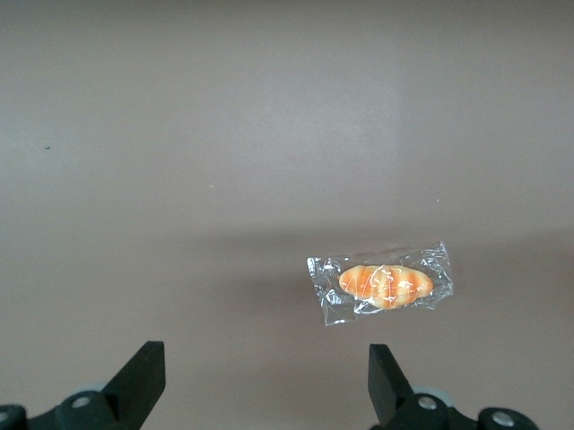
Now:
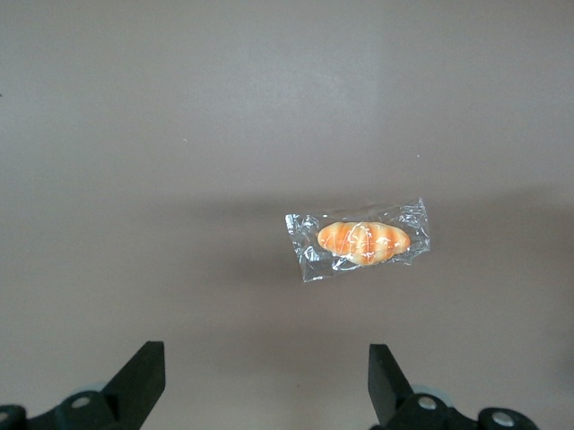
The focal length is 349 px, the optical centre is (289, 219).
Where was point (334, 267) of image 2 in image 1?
[356, 310]
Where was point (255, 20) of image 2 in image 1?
[279, 76]
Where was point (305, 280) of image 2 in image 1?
[327, 324]
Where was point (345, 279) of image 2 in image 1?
[367, 323]
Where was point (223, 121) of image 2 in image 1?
[248, 168]
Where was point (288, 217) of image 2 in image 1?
[310, 260]
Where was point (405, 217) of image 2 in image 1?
[427, 260]
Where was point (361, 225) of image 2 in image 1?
[383, 268]
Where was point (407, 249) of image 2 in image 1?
[430, 293]
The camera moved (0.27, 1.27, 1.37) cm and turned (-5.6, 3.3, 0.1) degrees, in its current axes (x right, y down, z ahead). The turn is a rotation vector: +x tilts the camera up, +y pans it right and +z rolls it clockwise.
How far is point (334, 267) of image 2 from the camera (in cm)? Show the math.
Same point in image 1: (356, 310)
Lens distortion: small
With the camera's turn undone = (356, 310) rotated by (5.6, -3.3, -0.1) degrees = (334, 274)
Disparity in y = 274 - 267 = 7 px, too small to triangulate
Estimated depth ≈ 53.0 cm
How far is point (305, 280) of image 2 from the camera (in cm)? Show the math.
Same point in image 1: (327, 324)
Lens distortion: small
With the camera's turn undone = (327, 324) rotated by (5.6, -3.3, -0.1) degrees = (306, 287)
Disparity in y = 287 - 280 = 7 px, too small to triangulate
Estimated depth ≈ 54.1 cm
